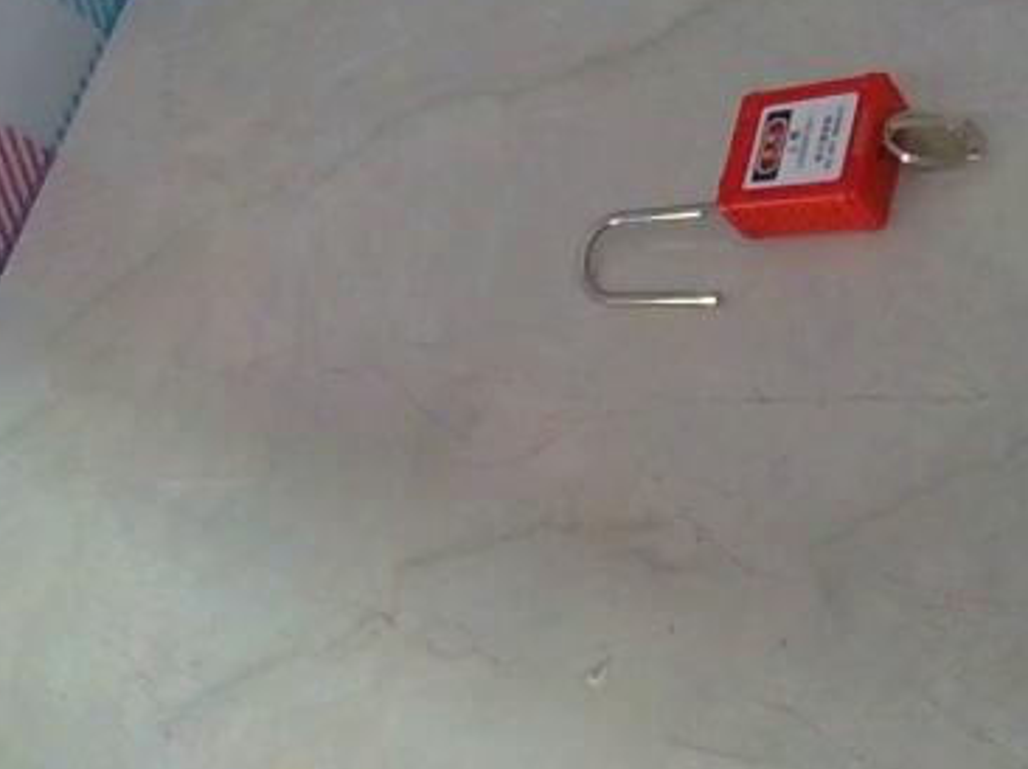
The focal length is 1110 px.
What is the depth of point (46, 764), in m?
0.477
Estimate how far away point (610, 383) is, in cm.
35.2
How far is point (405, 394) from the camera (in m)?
0.409
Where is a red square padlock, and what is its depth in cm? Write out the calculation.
Location: (810, 169)
Opposite edges: (728, 162), (885, 150)
Size in pixels = sqrt((885 - 728)^2 + (162 - 150)^2) = 157 px
Real size: about 4.5 cm
Depth = focal length * real size / size in pixels = 1110 * 4.5 / 157 = 31.8 cm
